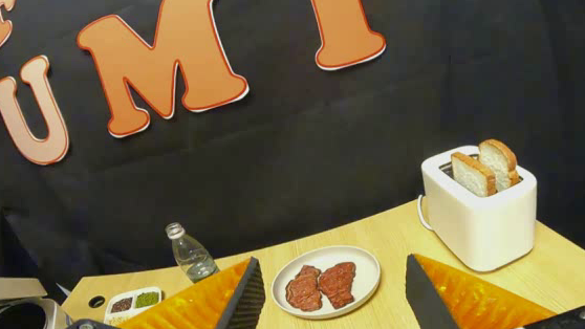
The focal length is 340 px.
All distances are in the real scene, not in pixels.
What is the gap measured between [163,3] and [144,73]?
184 mm

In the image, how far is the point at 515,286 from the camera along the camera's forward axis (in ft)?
1.297

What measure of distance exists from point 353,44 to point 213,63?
1.020 ft

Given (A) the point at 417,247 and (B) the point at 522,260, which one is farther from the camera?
(A) the point at 417,247

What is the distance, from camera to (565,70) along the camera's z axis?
0.662 metres

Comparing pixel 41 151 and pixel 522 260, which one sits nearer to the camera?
pixel 522 260

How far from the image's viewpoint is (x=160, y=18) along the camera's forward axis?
2.096ft

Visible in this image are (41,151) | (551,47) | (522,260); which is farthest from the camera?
(41,151)

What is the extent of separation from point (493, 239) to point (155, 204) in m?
0.761

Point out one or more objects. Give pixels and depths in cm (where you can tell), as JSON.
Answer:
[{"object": "rice cooker", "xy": [14, 326]}, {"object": "clear bottle", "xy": [192, 253]}, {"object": "white toaster", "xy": [480, 221], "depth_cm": 40.8}, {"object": "two-part dish", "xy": [132, 302], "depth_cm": 67.4}]

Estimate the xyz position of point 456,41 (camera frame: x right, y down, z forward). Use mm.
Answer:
(386, -320, 673)

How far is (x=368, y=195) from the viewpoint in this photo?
2.672ft

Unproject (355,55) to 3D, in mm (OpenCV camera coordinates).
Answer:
(137, -268, 684)

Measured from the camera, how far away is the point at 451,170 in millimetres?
526

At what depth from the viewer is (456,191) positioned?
449 millimetres

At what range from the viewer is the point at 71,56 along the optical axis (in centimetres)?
66.7

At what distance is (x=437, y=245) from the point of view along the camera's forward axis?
0.577 metres

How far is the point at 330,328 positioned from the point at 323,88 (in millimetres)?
542
